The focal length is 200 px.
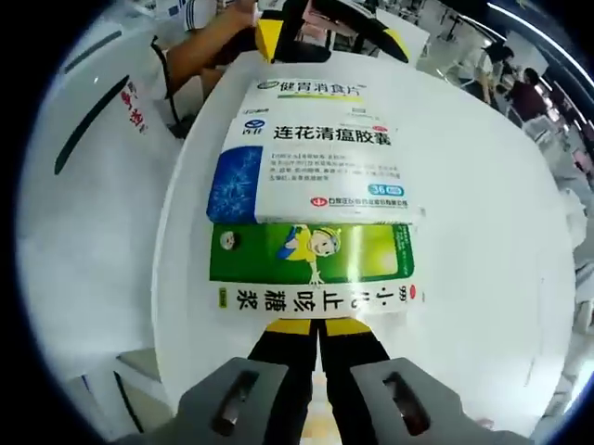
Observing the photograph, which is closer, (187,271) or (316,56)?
(187,271)

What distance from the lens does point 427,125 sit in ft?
0.78

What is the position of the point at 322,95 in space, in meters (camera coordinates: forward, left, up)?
(0.137, -0.005, 0.108)

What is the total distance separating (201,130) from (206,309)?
0.672 ft

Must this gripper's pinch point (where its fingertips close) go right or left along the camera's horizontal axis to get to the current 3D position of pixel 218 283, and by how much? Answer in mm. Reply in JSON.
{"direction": "left", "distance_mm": 62}

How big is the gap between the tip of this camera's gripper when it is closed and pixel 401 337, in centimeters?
7.7

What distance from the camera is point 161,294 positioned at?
0.430 feet

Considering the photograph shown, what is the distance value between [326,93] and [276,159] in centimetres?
8.5

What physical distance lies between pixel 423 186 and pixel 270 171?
0.17m

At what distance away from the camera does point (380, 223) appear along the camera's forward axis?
0.10 metres

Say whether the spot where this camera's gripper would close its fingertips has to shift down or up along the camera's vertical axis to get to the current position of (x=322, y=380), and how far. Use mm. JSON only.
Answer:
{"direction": "down", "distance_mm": 70}

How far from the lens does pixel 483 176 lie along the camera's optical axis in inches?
8.67

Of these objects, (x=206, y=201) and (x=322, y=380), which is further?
(x=206, y=201)

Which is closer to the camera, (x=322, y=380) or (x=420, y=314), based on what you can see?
(x=322, y=380)

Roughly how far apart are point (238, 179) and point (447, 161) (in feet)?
0.84

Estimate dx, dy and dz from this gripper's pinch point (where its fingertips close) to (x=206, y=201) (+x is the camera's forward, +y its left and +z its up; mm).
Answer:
(37, 115, 78)

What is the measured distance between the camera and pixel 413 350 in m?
0.14

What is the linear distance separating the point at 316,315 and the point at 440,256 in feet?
0.48

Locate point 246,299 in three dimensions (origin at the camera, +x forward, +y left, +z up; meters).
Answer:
(0.090, 0.035, -0.037)

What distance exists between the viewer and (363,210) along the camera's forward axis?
105 mm

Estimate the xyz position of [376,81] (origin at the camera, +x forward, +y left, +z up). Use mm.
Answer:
(268, -106, 257)

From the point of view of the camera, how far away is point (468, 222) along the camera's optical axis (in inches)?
7.35

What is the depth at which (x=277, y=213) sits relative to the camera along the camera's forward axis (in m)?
0.10

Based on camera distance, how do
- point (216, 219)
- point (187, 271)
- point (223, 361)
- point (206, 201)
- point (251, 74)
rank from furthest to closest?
1. point (251, 74)
2. point (206, 201)
3. point (187, 271)
4. point (223, 361)
5. point (216, 219)

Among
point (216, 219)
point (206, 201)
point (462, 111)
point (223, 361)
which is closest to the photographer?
point (216, 219)

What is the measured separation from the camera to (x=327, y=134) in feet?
0.39

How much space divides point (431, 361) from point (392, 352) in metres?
0.05
